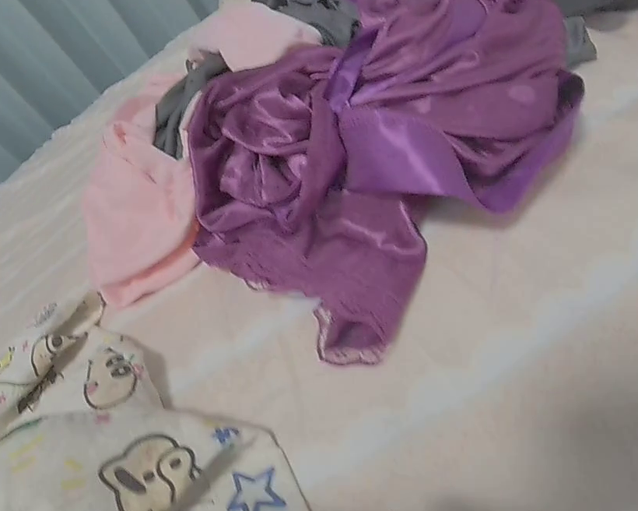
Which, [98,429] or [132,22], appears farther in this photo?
[132,22]

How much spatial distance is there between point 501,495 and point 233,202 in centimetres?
19.1

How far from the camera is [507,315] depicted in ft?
0.54

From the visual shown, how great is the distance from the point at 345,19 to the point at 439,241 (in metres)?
0.17

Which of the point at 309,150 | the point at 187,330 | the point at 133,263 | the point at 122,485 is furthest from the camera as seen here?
the point at 133,263

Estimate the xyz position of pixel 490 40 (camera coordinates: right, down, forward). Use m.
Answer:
(0.096, -0.114, 0.210)

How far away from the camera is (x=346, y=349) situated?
0.17 meters

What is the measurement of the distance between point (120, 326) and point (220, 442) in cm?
14.0

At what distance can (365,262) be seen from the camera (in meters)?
0.19

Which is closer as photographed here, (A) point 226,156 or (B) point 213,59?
(A) point 226,156

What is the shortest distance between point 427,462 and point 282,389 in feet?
0.23

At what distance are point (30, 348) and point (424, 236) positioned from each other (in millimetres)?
257

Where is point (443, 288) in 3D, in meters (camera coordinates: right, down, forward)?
(0.056, 0.013, 0.184)

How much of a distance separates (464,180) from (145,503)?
0.19 metres

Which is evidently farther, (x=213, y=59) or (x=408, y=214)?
(x=213, y=59)

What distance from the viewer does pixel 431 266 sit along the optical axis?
195 millimetres

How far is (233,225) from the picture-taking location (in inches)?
8.94

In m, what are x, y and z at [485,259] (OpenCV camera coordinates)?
(0.076, 0.000, 0.187)

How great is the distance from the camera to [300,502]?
135mm

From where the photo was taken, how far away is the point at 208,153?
0.23 m

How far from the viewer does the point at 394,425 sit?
148 mm

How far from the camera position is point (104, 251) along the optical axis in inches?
10.11

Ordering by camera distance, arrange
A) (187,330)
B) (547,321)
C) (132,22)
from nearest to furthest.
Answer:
(547,321), (187,330), (132,22)
